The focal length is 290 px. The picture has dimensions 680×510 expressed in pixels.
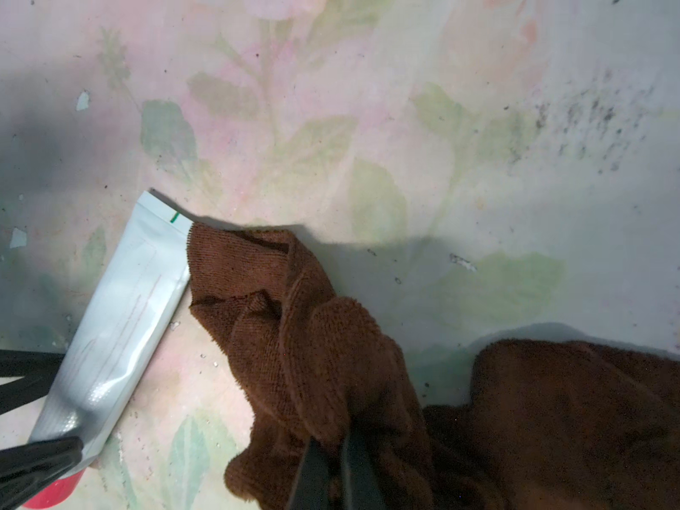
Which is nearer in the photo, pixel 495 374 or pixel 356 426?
pixel 356 426

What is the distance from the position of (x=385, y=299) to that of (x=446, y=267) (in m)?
0.030

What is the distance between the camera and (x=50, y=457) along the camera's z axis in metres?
0.125

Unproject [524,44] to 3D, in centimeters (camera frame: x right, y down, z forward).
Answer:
(7.6, -8.1, 12.4)

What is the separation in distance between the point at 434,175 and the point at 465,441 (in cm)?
10.2

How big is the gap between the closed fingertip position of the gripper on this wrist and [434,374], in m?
0.057

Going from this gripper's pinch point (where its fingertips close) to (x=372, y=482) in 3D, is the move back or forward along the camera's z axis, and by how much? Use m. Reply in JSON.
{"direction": "back", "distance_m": 0.028}

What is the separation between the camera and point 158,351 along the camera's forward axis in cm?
15.7

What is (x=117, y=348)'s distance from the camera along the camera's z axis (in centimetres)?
15.4

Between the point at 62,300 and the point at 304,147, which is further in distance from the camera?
the point at 62,300

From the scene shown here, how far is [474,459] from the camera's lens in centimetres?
10.9

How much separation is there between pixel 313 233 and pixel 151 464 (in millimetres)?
157

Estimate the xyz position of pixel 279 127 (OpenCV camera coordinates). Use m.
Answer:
(-0.031, -0.060, 0.145)

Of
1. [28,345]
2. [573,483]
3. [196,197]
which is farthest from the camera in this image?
[28,345]

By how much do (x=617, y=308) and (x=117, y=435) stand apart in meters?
0.258

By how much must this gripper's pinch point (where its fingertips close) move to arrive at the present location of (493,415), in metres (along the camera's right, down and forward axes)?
(0.061, 0.003, 0.015)

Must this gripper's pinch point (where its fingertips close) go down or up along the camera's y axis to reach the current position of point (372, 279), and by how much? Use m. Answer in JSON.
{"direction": "up", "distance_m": 0.042}

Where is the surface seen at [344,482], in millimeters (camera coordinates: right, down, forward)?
(1, 50, 66)

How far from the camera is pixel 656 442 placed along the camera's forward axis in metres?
0.094

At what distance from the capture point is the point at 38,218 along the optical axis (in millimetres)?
177

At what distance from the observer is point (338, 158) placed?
138 mm

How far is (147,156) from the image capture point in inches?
6.32

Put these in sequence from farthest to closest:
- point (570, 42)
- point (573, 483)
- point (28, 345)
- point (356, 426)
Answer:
1. point (28, 345)
2. point (570, 42)
3. point (573, 483)
4. point (356, 426)

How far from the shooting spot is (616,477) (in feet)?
0.321

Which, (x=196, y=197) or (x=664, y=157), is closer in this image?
(x=664, y=157)

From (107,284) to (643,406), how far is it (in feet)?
0.803

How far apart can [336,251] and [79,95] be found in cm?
18.8
